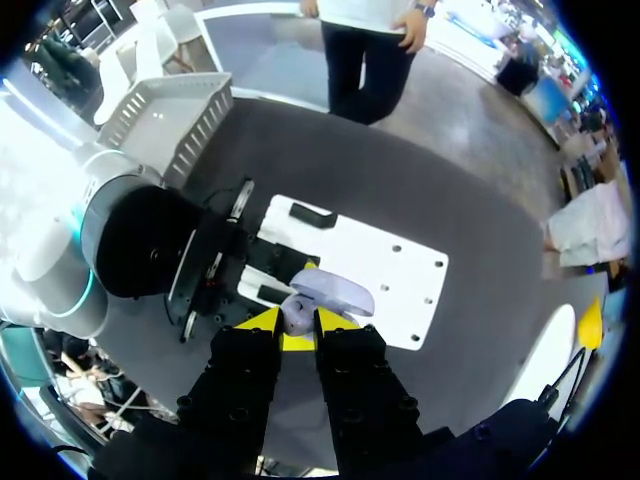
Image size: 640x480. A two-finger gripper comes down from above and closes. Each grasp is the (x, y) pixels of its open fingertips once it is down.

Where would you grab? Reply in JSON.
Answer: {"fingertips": [[308, 233], [317, 207]]}

